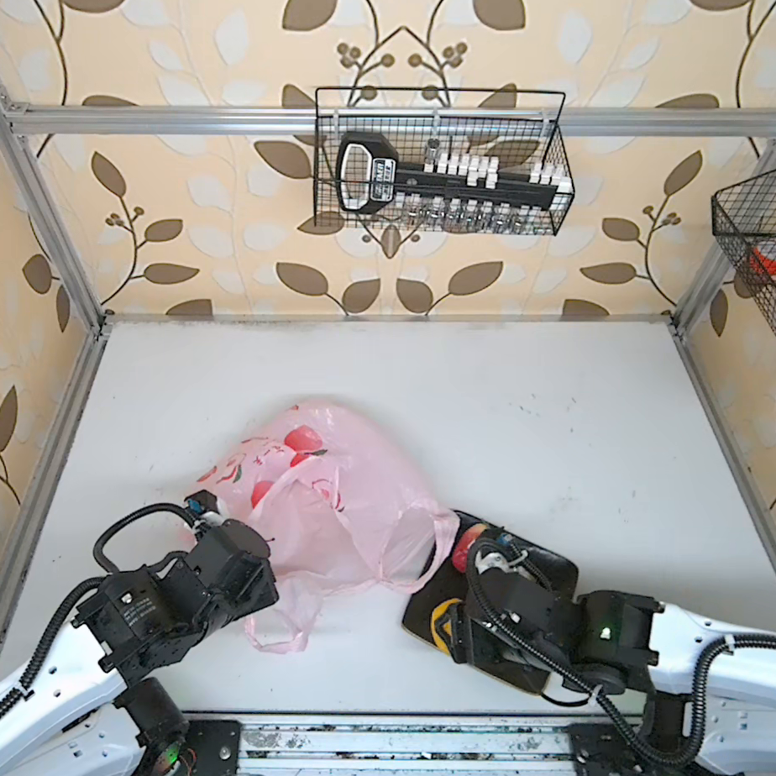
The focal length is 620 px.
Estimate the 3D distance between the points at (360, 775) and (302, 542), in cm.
31.2
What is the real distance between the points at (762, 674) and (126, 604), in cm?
51.6
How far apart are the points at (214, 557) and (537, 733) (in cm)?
50.2
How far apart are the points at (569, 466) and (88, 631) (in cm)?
82.8
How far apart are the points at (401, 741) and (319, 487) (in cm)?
34.1
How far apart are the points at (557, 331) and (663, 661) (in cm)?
80.9
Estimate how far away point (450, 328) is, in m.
1.23
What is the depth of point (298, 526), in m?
0.95
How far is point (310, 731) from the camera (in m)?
0.78
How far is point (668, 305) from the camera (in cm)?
124.7
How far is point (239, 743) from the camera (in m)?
0.77
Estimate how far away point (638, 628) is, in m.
0.54
